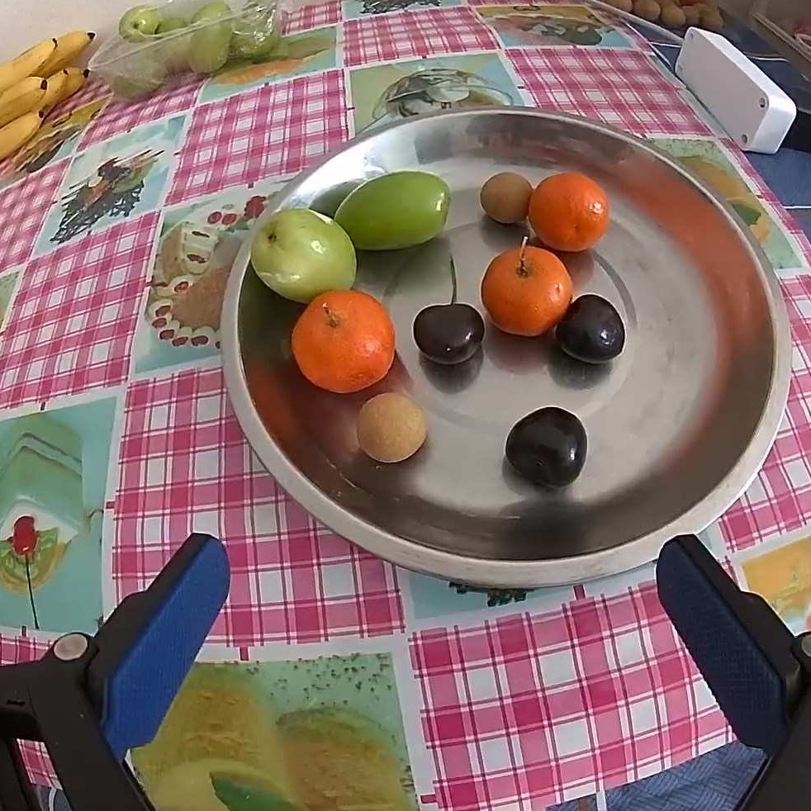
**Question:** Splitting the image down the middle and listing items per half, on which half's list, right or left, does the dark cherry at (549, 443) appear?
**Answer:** right

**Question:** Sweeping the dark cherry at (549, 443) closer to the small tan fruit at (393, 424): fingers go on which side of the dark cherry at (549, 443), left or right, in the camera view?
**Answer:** right

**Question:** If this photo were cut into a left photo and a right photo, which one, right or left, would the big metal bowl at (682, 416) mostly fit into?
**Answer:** right

